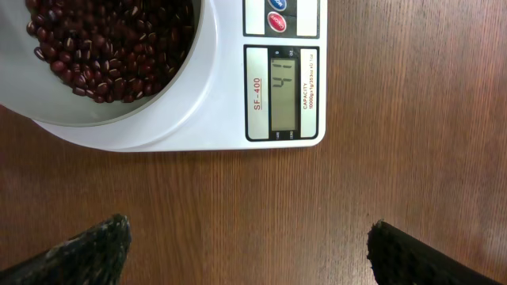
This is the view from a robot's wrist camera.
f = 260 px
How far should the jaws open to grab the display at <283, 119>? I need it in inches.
Roughly 0.7 inches.
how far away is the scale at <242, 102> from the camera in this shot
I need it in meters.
0.185 meters, roughly.
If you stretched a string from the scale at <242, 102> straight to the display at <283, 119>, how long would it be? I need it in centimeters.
It's about 3.4 centimeters.
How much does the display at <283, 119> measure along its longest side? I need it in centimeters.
5.2 centimeters or so.
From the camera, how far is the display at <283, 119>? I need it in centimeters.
It's 19.2 centimeters away.
